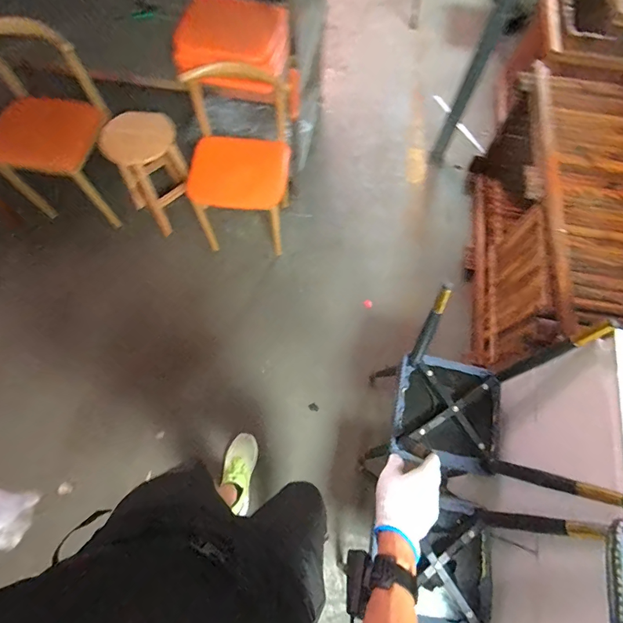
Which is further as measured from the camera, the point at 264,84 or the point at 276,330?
the point at 276,330

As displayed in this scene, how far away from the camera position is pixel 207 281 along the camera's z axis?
178.0 centimetres

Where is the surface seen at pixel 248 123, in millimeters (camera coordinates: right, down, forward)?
(-322, -960, 1817)

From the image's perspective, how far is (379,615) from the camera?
1.286 feet

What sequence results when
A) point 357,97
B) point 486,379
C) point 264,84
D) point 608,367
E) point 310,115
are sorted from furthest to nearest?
point 357,97 > point 310,115 > point 264,84 > point 486,379 > point 608,367

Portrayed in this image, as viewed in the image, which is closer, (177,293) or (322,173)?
(177,293)

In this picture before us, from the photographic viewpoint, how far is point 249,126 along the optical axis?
1.810m

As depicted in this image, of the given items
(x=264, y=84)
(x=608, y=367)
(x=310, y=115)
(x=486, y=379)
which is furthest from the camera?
(x=310, y=115)

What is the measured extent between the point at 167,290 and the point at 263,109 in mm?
1014

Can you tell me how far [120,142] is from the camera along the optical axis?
4.796 feet

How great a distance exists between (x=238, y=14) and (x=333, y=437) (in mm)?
1679

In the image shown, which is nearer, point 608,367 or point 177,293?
point 608,367

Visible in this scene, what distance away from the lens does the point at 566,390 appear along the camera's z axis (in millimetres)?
826

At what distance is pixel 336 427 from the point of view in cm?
144.3

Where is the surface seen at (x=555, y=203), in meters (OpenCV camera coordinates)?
(0.778, -0.343, 1.133)

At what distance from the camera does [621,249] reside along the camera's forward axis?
1.146 metres

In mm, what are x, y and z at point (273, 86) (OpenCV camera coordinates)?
(-143, -847, 1335)

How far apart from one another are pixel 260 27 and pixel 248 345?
1.286 metres

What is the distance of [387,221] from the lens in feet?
5.981

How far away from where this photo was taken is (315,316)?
1.633 m

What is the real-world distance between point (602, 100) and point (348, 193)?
1072mm

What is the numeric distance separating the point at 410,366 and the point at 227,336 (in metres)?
0.855

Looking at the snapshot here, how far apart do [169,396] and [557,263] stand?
1.530 meters
